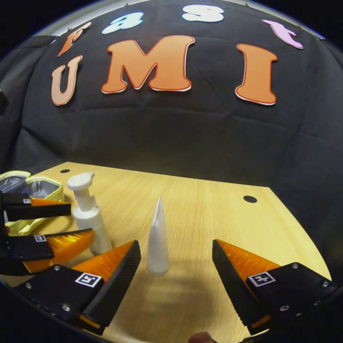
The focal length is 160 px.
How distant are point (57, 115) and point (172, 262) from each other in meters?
0.87

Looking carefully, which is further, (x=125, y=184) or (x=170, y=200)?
(x=125, y=184)

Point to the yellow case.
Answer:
(32, 190)

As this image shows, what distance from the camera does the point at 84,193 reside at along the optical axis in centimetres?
18.0

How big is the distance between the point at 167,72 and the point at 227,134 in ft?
1.11

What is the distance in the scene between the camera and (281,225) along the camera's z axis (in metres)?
0.34

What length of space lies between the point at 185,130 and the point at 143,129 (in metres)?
0.16

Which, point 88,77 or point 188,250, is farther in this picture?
point 88,77

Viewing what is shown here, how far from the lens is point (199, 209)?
428 mm

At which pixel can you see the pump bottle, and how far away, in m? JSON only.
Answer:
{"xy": [87, 209], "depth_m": 0.189}

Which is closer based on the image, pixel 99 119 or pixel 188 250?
pixel 188 250

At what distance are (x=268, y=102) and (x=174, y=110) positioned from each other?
1.135ft

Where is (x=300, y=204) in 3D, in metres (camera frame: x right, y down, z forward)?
(0.665, 0.185, 0.559)

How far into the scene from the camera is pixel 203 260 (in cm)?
25.0

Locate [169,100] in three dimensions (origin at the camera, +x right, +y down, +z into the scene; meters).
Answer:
(-0.007, -0.286, 0.487)

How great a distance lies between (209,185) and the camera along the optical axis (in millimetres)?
586

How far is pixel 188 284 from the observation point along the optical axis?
0.19 m

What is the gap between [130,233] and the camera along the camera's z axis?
31.0 centimetres

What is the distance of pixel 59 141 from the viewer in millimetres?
665
